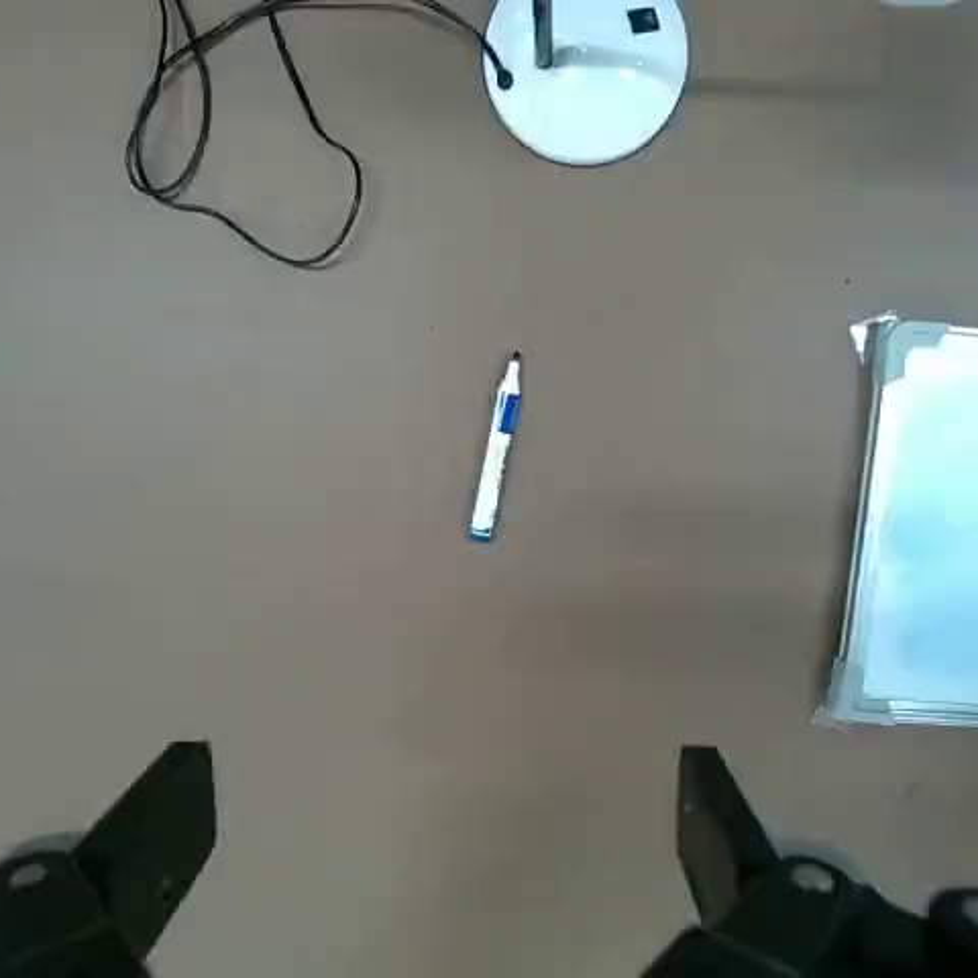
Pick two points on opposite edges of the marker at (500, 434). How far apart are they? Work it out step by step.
Physical size ≈ 13.6 cm
Edges: (479, 541), (517, 353)
Size in the image = √((517 − 479)² + (541 − 353)²) = 192 px
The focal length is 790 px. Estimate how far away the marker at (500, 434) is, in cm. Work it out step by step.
Depth = focal length × physical size / size in the image = 790 × 13.6 / 192 = 56.0 cm
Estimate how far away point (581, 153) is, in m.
0.543
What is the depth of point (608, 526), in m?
0.578
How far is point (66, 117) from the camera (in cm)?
54.0
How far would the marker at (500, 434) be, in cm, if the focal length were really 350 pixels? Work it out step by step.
Depth = focal length × physical size / size in the image = 350 × 13.6 / 192 = 24.8 cm
